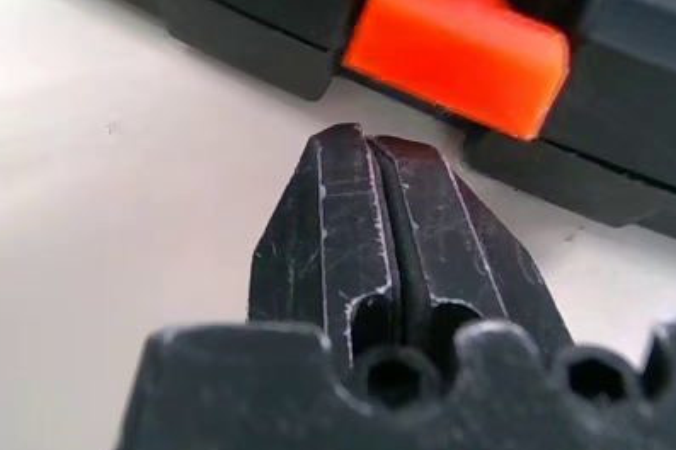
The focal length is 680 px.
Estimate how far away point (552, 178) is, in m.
0.140
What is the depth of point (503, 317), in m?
0.060
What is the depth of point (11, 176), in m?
0.140
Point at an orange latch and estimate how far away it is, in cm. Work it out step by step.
Position in the image: (438, 36)
Edge pixels: (366, 4), (562, 85)
Size in the image = √((562 − 366)² + (85 − 4)²) = 212 px
Actual size ≈ 3.1 cm
Depth = focal length × actual size / size in the image = 680 × 3.1 / 212 = 9.9 cm
